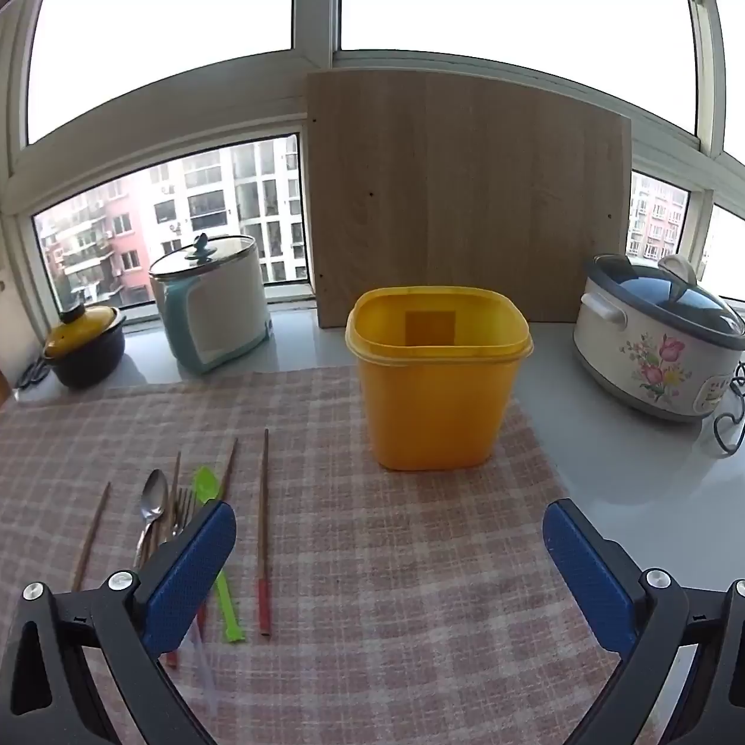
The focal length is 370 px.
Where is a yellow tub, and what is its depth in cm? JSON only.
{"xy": [438, 355], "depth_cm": 24.8}
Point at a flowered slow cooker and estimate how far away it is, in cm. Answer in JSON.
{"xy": [656, 339], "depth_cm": 33.2}
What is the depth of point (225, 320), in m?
0.45
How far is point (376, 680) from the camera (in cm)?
19.4
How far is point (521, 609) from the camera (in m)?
0.23
